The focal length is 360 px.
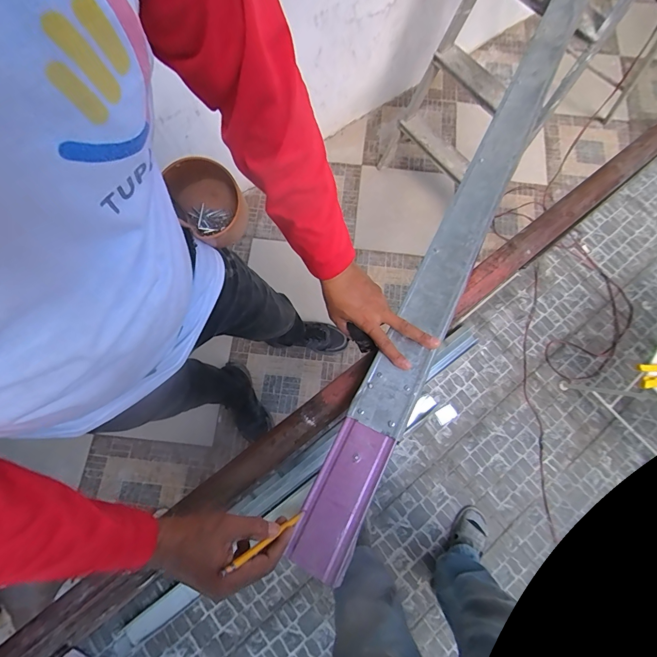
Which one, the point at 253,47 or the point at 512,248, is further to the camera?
the point at 512,248

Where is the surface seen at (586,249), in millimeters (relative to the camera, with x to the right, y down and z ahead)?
(1106, -335, 1517)

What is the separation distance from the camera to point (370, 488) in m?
0.45

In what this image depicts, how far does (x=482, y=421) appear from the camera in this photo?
128.0 centimetres

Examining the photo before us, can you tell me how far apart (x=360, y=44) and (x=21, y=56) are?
1.60 metres

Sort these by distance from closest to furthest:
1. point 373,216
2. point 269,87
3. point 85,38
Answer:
1. point 85,38
2. point 269,87
3. point 373,216

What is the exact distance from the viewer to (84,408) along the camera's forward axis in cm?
31.7

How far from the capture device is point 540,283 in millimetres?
1478

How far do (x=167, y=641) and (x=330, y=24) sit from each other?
2.06 m

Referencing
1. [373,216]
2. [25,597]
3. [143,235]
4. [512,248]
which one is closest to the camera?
[143,235]

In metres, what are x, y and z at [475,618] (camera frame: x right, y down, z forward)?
(0.281, 0.552, 0.660)

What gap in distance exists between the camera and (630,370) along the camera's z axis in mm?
1325

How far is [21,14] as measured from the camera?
5.66 inches

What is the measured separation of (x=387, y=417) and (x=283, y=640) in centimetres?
106.0

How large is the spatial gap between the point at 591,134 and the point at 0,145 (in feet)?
8.19

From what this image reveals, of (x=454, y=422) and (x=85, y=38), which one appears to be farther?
(x=454, y=422)

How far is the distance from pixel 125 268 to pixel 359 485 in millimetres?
351

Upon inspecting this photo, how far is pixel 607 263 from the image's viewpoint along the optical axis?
4.901 ft

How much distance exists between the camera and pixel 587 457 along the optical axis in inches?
48.49

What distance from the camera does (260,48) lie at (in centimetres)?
28.8

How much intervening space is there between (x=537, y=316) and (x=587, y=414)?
403 mm

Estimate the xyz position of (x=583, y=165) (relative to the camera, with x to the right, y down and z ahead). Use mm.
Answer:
(1167, -741, 1633)

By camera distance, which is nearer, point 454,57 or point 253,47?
point 253,47
